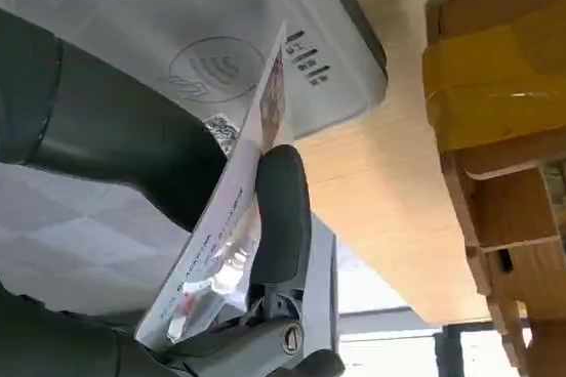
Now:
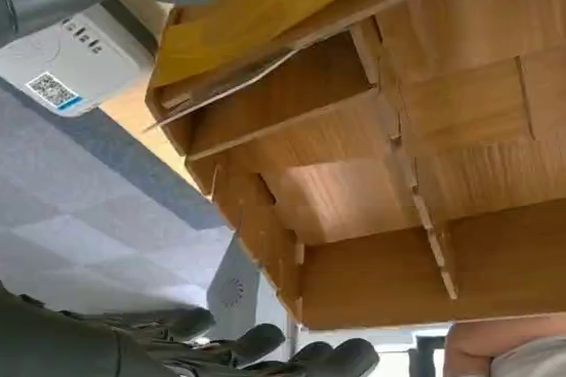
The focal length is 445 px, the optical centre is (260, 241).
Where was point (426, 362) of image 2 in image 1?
[453, 345]
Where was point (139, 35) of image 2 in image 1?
[376, 53]
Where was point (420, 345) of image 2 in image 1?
[447, 331]
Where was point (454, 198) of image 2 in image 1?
out of view
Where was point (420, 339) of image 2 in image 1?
[448, 325]
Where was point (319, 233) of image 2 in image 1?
[560, 304]
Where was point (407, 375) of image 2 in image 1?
[434, 357]
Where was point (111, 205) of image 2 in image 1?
[131, 205]
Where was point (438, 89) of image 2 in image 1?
out of view
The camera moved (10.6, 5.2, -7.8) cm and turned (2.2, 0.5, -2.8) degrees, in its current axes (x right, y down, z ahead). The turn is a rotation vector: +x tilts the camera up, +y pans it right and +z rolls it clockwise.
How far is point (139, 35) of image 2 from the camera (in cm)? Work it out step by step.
Same point in image 1: (376, 53)
Lens distortion: small
Corrected for the turn = (376, 53) rotated by (-2.2, -0.5, 2.8) degrees = (379, 79)
Disparity in x = 379 - 139 = 240 px
Pixels from centre = 379 - 260 = 119 px
Depth = (focal length × move right - pixels from centre × move ahead) / disparity = (445 × 10.6 - 119 × (-7.8)) / 240 = (4717 - (-928.2)) / 240 = 5645.2 / 240 = 23.5 cm
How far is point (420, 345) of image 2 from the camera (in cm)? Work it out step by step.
Same point in image 1: (447, 331)
Lens distortion: small
Corrected for the turn = (447, 331) rotated by (-2.2, -0.5, 2.8) degrees = (439, 358)
Disparity in x = 439 - 420 = 19 px
Pixels from centre = 439 - 260 = 179 px
Depth = (focal length × move right - pixels from centre × move ahead) / disparity = (445 × 10.6 - 179 × (-7.8)) / 19 = (4717 - (-1396.2)) / 19 = 6113.2 / 19 = 321.7 cm
